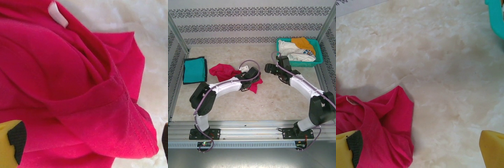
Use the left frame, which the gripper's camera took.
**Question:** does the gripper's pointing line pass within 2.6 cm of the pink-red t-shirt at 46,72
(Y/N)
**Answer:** N.

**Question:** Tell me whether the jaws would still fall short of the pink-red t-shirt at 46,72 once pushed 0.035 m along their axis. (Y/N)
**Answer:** Y.

